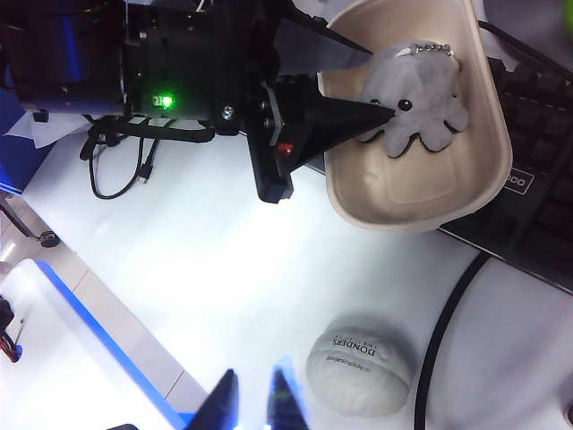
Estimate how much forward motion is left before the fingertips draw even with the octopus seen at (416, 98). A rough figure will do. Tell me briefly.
Approx. 0.21 m.
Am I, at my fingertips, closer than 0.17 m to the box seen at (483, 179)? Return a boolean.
False
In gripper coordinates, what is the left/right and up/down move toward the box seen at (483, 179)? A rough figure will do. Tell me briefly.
Move 0.13 m right and 0.04 m down.
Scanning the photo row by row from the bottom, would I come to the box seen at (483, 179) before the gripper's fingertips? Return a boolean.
False.
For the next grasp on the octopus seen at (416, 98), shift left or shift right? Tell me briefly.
right
